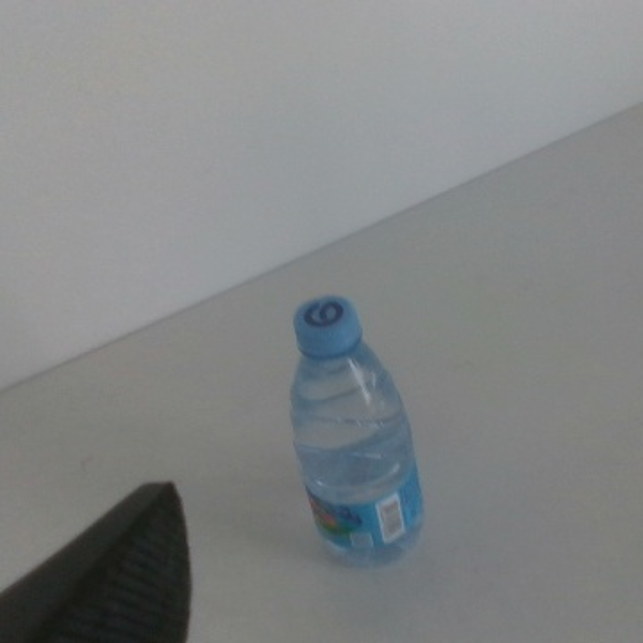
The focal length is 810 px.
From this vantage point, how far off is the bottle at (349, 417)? around 39.9 centimeters
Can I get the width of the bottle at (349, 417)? around 6.0 centimeters
